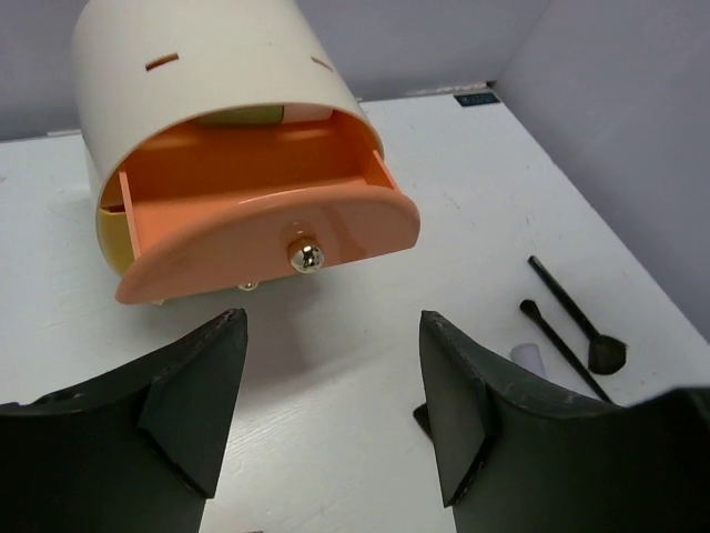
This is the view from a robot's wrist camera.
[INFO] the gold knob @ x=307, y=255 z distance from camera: 27 centimeters.
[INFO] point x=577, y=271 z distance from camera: 66 centimeters.
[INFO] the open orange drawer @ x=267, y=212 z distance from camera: 24 centimeters.
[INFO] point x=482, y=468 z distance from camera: 8 centimeters.
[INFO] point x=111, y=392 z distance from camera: 8 centimeters.
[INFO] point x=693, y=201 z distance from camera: 67 centimeters.
